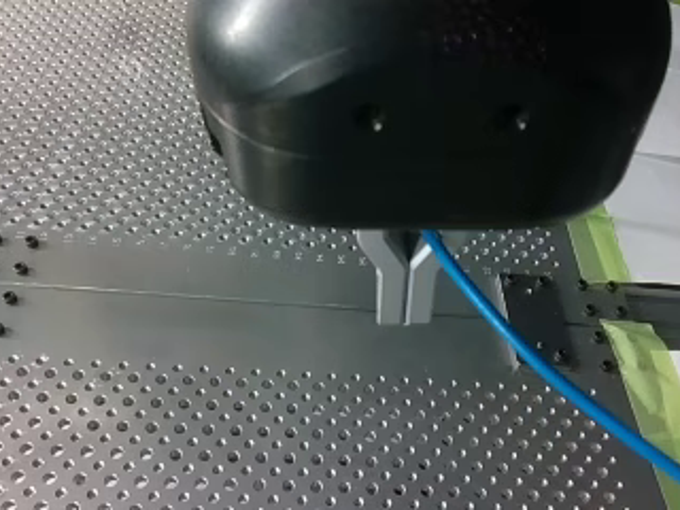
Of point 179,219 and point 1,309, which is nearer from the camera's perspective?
point 1,309

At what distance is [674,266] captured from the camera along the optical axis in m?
0.65

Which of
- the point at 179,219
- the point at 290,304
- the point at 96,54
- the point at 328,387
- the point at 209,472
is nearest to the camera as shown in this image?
the point at 209,472

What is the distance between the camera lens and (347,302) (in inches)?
22.20

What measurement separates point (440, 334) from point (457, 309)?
0.04m

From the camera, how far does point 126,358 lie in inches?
19.81

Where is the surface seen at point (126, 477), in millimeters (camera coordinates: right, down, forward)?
(-146, 152, 443)

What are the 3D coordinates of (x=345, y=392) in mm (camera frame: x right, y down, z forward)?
(4, 109, 511)

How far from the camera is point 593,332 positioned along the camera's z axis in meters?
0.58

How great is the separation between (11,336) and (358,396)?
271 millimetres

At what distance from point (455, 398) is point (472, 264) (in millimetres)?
149

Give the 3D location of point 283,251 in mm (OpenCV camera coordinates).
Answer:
(-52, -3, 594)

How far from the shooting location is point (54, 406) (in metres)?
0.47

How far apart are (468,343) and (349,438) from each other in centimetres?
14.0

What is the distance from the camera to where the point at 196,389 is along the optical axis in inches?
19.39

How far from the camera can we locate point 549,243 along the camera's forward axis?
64.4 cm

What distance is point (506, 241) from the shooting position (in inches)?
25.12

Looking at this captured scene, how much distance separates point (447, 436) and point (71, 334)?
30.3 centimetres

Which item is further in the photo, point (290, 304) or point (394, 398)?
point (290, 304)

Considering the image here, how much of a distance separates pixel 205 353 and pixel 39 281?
15.3 centimetres

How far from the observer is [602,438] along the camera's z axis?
505 millimetres

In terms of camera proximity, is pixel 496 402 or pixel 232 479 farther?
pixel 496 402

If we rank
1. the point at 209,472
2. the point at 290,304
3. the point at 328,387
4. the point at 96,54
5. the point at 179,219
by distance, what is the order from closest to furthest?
1. the point at 209,472
2. the point at 328,387
3. the point at 290,304
4. the point at 179,219
5. the point at 96,54
